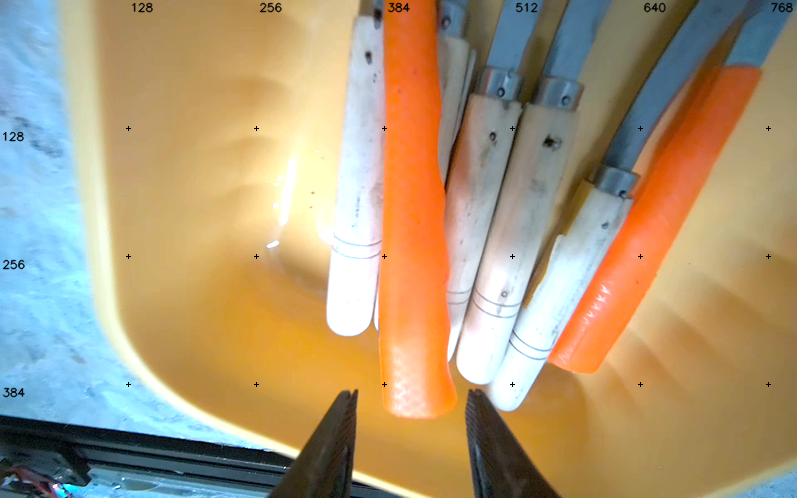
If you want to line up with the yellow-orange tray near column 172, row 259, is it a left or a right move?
left
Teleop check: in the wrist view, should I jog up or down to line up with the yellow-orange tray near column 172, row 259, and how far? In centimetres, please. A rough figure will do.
up: 4 centimetres
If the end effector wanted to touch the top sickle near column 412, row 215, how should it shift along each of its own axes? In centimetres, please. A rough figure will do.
right: 0 centimetres, up: 5 centimetres, forward: 3 centimetres
